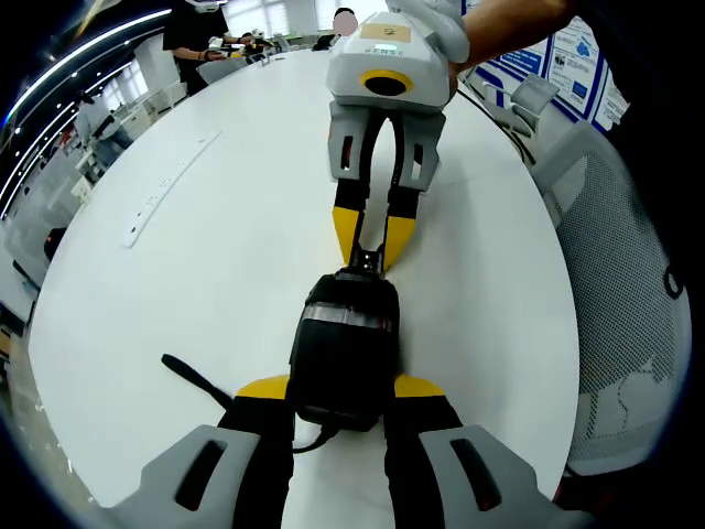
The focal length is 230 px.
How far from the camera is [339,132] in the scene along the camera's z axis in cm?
15.1

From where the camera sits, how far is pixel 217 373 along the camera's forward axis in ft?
0.546

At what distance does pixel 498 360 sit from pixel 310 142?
0.373m

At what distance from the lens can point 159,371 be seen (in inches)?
6.37

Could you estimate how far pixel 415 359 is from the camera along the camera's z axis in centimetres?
17.0

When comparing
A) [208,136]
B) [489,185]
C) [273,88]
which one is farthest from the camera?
[273,88]

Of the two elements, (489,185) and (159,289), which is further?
(489,185)

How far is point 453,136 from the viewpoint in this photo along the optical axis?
329 mm

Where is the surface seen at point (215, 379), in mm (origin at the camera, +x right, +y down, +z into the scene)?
(-115, 97, 163)

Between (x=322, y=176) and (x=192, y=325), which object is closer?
(x=192, y=325)

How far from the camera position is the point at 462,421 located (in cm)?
14.2

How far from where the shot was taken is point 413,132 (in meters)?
0.143

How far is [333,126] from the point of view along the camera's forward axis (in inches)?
5.87

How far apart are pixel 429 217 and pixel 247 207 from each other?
0.691ft

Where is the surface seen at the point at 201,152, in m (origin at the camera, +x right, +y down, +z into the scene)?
(-0.288, -0.230, 0.352)

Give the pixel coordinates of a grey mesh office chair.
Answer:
(617, 277)

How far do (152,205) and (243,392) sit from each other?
0.392 metres

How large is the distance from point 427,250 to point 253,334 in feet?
0.585
